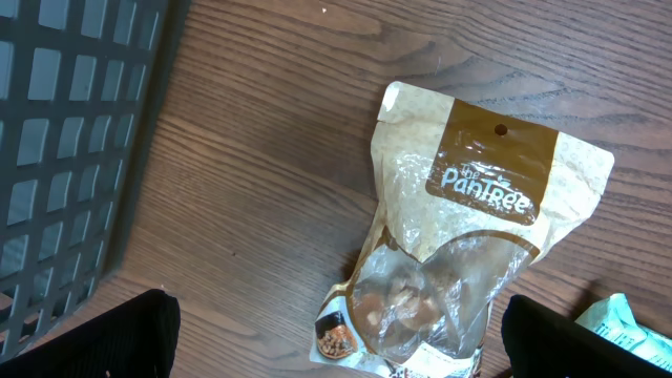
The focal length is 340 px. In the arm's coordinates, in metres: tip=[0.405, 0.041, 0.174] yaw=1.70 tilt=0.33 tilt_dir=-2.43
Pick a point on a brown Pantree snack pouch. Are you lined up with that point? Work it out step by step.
Brown Pantree snack pouch: pixel (490, 183)
Going straight down, the gripper lands at: (377, 198)
Gap right in the image ≈ 0.071 m
Gap up in the image ≈ 0.018 m
Image right, in the arm's axes = (cos(yaw), sin(yaw)) = (cos(1.70), sin(1.70)) = (-0.129, 0.992)
Image up, in the arm's axes = (-sin(yaw), cos(yaw)) = (-0.992, -0.129)
Move = gap right * image right + gap up * image up = 0.071 * (-0.129, 0.992) + 0.018 * (-0.992, -0.129) = (-0.027, 0.068) m
Target = tip + move = (0.405, 0.041) + (-0.027, 0.068) = (0.378, 0.109) m
Length of the move = sqrt((-0.027)^2 + 0.068^2) = 0.073 m
Lined up (within 0.02 m)? 0.073 >= 0.02, so no
